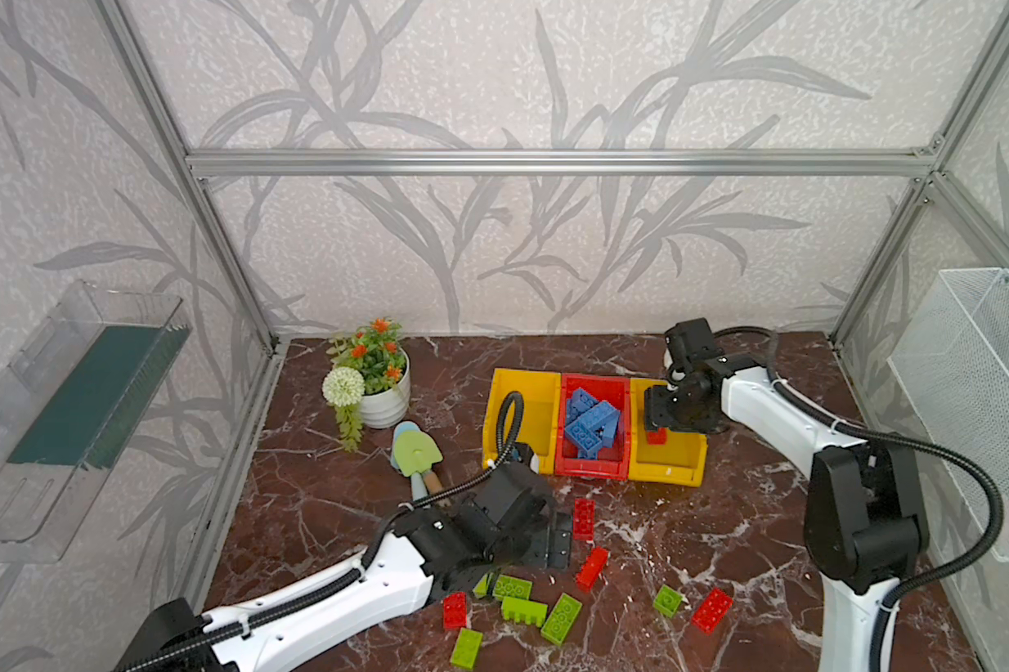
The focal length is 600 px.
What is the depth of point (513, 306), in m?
1.217
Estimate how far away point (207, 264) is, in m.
1.058
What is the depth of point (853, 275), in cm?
116.1
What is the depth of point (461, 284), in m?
1.178
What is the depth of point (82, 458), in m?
0.602
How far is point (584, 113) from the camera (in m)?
0.930
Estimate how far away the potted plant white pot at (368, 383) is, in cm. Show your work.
Edge pixels: (325, 398), (410, 368)
True size ≈ 14.9 cm
Size in pixels = √((410 - 325)² + (398 - 368)²) = 90 px
Distance from the camera = focal length × true size / size in pixels = 600 × 14.9 / 90 = 99.3 cm
